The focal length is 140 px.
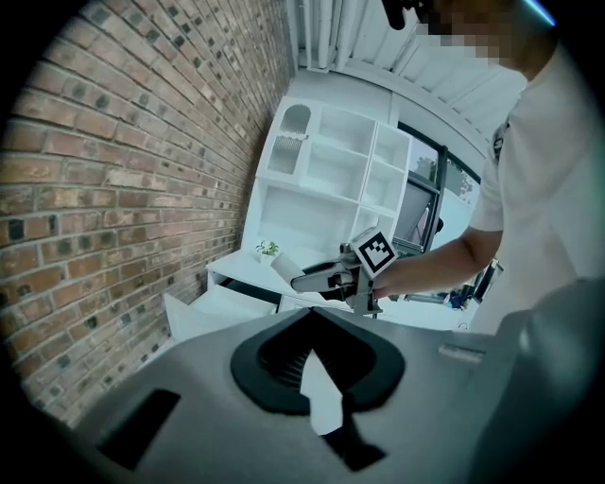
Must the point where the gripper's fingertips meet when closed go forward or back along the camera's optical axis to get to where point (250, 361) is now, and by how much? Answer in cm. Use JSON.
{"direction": "back", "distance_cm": 6.3}

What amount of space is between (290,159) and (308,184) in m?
0.273

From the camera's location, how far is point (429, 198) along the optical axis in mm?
1527

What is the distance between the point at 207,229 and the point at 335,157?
0.982 metres

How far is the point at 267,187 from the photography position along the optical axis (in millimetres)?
1097

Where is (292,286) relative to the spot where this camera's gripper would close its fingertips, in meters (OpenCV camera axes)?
(-0.032, 0.032, 0.144)

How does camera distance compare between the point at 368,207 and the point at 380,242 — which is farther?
the point at 368,207

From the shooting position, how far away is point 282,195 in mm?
1132

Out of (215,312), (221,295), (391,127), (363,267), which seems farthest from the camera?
(391,127)

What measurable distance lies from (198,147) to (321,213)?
923mm

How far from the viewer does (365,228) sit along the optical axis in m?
1.195

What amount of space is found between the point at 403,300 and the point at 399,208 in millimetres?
1334

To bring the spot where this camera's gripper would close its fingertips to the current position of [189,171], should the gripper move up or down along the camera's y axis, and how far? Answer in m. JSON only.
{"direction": "up", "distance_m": 0.345}

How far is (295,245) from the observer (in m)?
1.208

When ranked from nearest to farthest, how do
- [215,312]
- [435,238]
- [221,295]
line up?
[215,312], [221,295], [435,238]

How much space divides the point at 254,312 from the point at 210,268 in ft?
1.009

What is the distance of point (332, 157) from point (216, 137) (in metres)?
0.780

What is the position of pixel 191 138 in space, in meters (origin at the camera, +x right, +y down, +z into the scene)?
(-0.456, -0.409, 0.407)

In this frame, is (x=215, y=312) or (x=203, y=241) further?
(x=203, y=241)

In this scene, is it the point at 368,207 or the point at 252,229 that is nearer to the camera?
the point at 368,207

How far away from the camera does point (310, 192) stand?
3.207 ft

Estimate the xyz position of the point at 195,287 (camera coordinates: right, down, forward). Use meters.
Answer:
(-0.645, 0.278, 0.693)

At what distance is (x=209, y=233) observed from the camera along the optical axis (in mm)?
738

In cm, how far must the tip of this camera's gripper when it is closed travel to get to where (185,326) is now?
55.6

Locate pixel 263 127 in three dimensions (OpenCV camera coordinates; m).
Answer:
(-0.328, -0.883, 0.915)

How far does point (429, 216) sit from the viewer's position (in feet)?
4.965

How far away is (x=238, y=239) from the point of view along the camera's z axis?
3.750 ft
